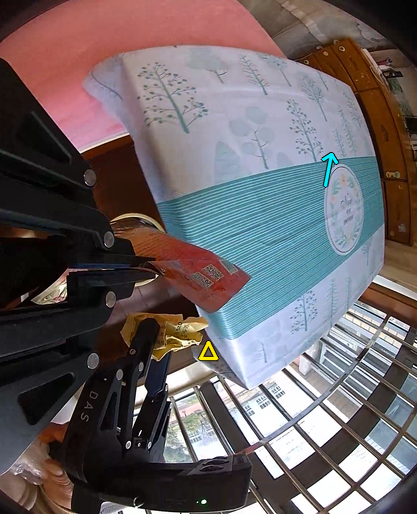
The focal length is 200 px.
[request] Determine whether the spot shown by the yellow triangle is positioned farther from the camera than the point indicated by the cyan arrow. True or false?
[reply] True
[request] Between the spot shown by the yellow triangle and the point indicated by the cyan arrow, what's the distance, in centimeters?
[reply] ~56.6 centimeters
